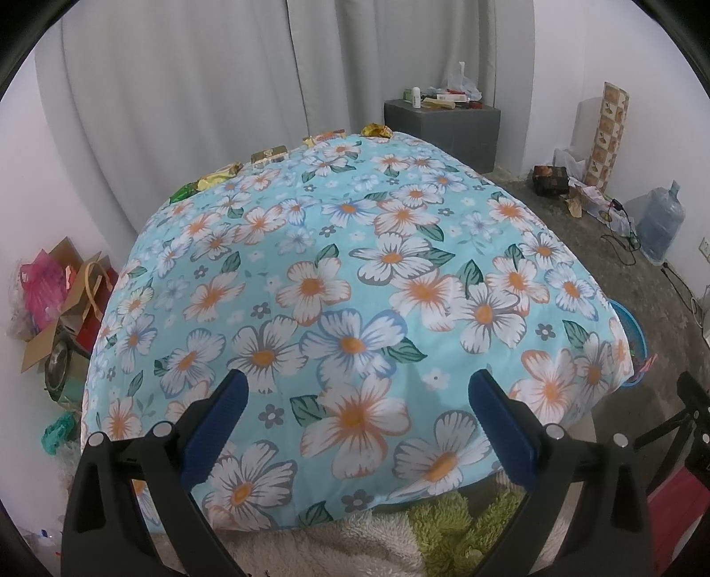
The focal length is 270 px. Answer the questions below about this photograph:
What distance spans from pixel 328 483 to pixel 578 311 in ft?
0.791

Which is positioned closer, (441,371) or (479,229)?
(441,371)

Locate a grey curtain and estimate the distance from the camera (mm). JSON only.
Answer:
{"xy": [200, 89], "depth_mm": 697}

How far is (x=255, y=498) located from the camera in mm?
126

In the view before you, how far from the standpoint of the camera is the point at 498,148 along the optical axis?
1.263 metres

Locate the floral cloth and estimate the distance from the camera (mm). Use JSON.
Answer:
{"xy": [355, 275], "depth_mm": 238}

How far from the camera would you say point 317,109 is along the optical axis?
0.968 meters

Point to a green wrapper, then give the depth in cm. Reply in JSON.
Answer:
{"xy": [184, 192], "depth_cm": 45.7}

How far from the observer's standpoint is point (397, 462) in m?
0.136

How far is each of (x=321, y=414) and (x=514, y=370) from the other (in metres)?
0.134

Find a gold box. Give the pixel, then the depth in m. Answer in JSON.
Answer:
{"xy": [269, 156], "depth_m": 0.464}

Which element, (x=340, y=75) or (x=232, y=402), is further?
(x=340, y=75)

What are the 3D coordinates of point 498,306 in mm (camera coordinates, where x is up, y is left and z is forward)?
(-5, -116, 199)

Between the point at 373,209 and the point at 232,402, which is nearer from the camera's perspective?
the point at 232,402

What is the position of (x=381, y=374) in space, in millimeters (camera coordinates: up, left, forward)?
(-50, -18, 176)

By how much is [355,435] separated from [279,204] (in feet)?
0.985

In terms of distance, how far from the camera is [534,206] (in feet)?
3.525

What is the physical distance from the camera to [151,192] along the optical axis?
0.891m

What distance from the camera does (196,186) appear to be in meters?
0.453

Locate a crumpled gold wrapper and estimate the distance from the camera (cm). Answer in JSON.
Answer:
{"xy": [376, 130], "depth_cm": 48.7}

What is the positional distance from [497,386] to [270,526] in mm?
147

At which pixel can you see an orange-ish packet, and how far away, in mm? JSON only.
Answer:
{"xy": [324, 136], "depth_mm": 513}

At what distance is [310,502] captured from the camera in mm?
125
